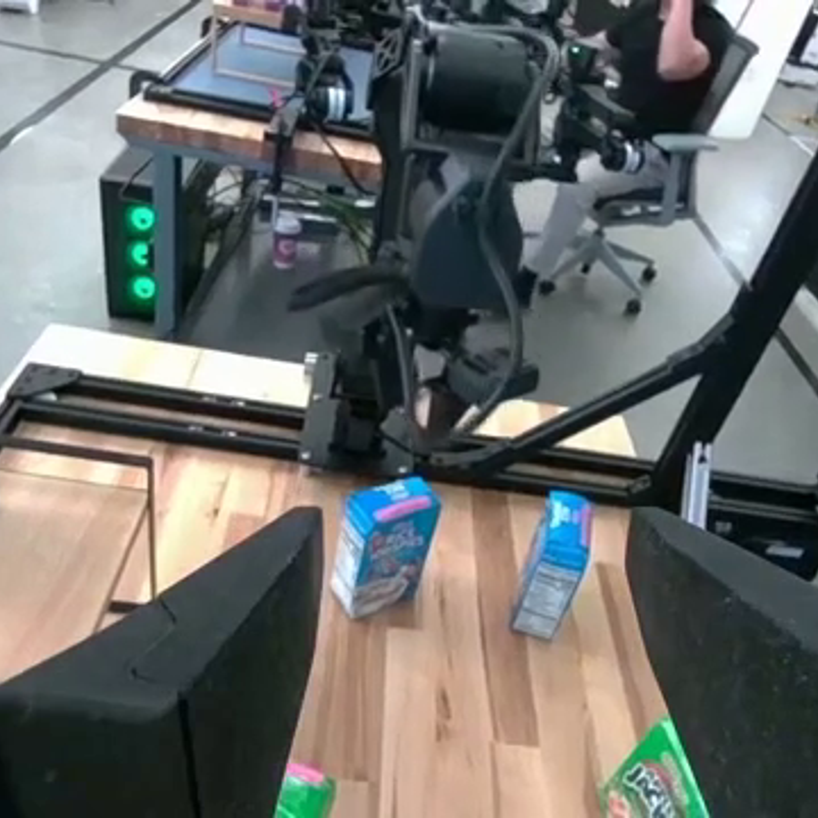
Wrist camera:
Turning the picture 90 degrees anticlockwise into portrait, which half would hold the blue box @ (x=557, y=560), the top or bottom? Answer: top
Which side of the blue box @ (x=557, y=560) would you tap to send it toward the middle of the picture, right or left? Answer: right
